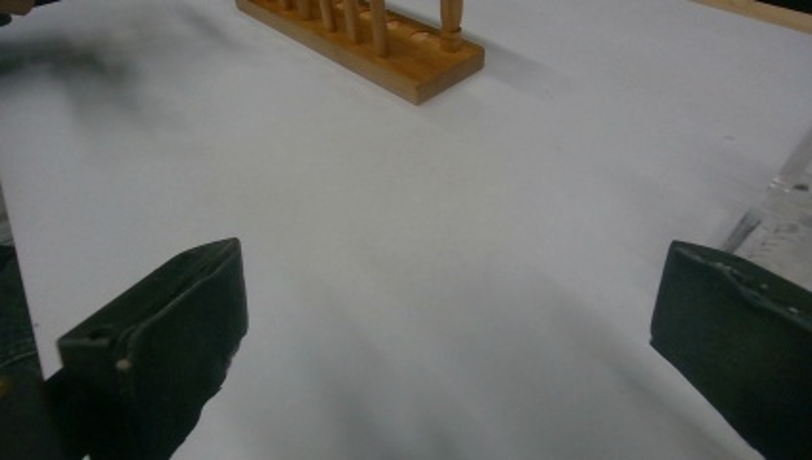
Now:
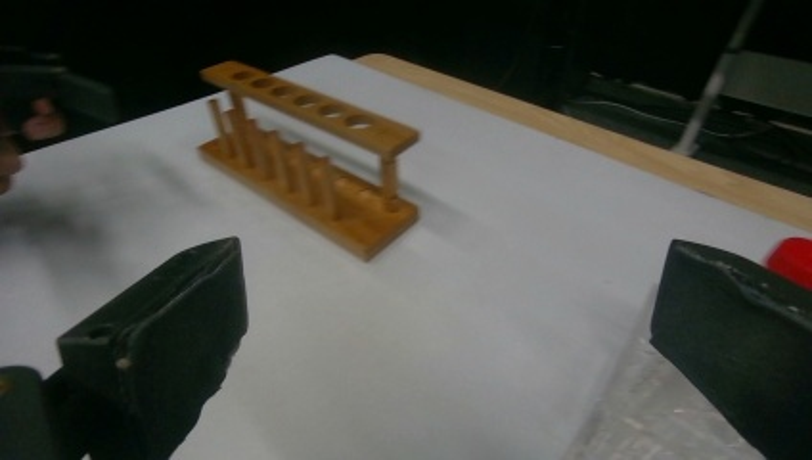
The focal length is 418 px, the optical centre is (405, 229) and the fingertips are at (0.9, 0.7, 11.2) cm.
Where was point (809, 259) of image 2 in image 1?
out of view
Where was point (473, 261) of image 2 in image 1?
[553, 110]
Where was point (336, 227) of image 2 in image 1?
[383, 63]
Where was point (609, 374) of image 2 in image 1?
[728, 232]
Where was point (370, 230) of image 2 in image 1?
[424, 68]
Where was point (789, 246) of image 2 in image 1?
out of view
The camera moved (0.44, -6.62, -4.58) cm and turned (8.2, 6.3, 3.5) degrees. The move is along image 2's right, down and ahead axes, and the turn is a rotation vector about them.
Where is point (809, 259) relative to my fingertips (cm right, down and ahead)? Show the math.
Same point in image 1: out of view, so can't triangulate
Estimated depth ≈ 14.8 cm
Right of the camera = (x − centre x) × depth ÷ focal length = (809 − 405) × 14.8 ÷ 418 = 14.3 cm
Down from the camera = (y − centre y) × depth ÷ focal length = (259 − 229) × 14.8 ÷ 418 = 1.1 cm
From the fingertips = (right, down, depth) − fingertips = (14.3, 1.1, 14.8) − (0.9, 0.7, 11.2) = (13.4, 0.4, 3.6) cm
Between the fingers? no
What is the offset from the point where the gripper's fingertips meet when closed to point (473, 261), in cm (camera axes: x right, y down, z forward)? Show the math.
Same point in image 1: (553, 110)
Lens distortion: small
Corrected for the turn = (553, 110) rotated by (-8.2, -6.3, -3.5) degrees = (494, 168)
Disparity in y = 168 − 261 = -93 px
Pixels from centre = 168 − 229 = -61 px
Depth = (focal length × move down − pixels from centre × move ahead) ÷ disparity = (418 × (-6.62) − (-61) × (-4.58)) ÷ (-93) = (-2767.16 − 279.38) ÷ (-93) = -3046.54 ÷ (-93) = 32.8 cm
Right of the camera = (x − centre x) × depth ÷ focal length = (473 − 405) × 32.8 ÷ 418 = 5.3 cm
Down from the camera = (y − centre y) × depth ÷ focal length = (261 − 229) × 32.8 ÷ 418 = 2.5 cm
From the fingertips = (right, down, depth) − fingertips = (5.3, 2.5, 32.8) − (0.9, 0.7, 11.2) = (4.4, 1.8, 21.6) cm
Between the fingers? no
